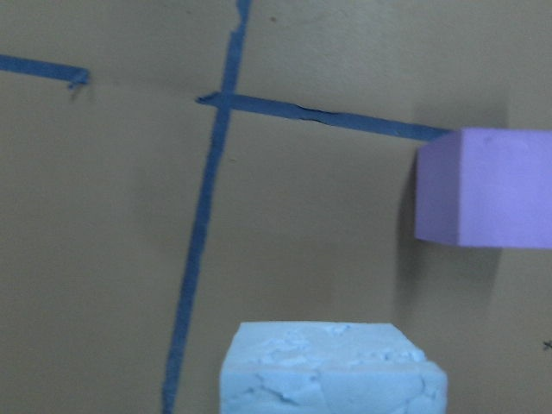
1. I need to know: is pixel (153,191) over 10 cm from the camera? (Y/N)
Y
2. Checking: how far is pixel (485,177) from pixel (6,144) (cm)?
Roughly 28.1 cm in a straight line.
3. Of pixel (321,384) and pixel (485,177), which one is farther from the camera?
Pixel (485,177) is farther.
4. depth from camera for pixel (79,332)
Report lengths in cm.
I'd estimate 25.2 cm.
